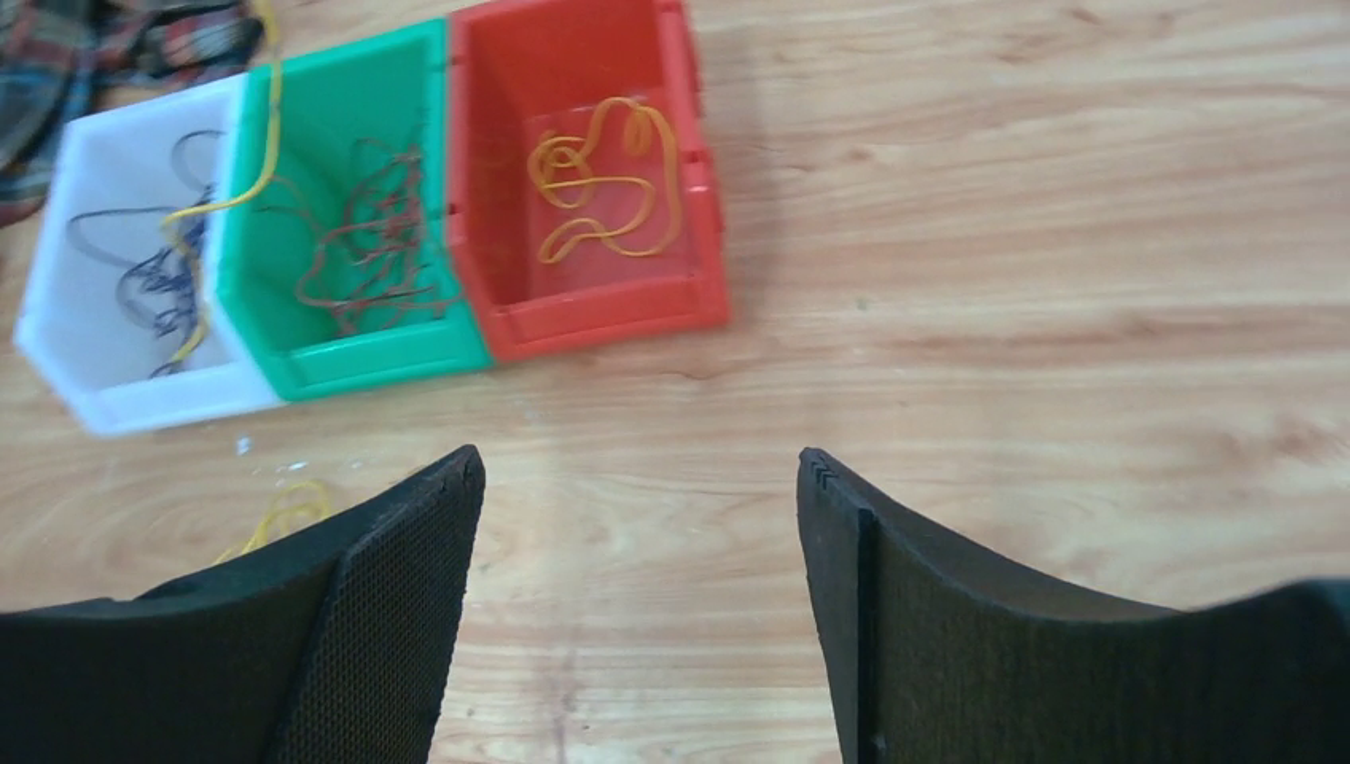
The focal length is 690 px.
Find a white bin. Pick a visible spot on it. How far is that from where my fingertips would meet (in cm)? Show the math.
Where the fingertips would meet: at (641, 468), depth ≈ 14.9 cm
White bin: at (147, 150), depth ≈ 40.7 cm
Ahead = object depth − fingertip depth = 40.7 − 14.9 = 25.8 cm
Right of the fingertips ≈ -30.7 cm
Down from the fingertips ≈ -15.6 cm
Total distance = √(ahead² + right² + down²) = √(25.8² + (-30.7)² + (-15.6)²) = 43.0 cm
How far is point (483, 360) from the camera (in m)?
0.341
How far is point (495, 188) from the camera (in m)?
0.355
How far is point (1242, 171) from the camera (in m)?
0.321
